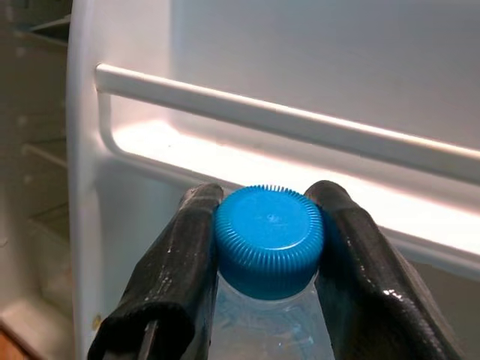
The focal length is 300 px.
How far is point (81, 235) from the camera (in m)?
0.21
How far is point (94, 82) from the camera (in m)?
0.18
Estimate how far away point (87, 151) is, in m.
0.19
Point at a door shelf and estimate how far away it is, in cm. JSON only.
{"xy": [301, 124], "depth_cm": 15.2}
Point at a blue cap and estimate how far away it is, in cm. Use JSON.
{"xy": [268, 238], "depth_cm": 7.2}
